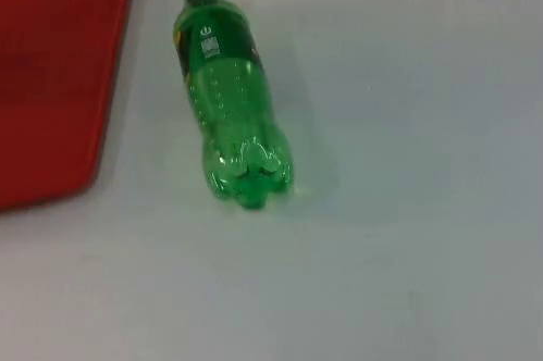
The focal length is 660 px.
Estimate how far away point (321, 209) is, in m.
0.48
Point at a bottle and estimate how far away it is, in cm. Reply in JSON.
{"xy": [248, 160], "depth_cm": 44.4}
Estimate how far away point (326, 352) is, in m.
0.42
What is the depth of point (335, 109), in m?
0.53
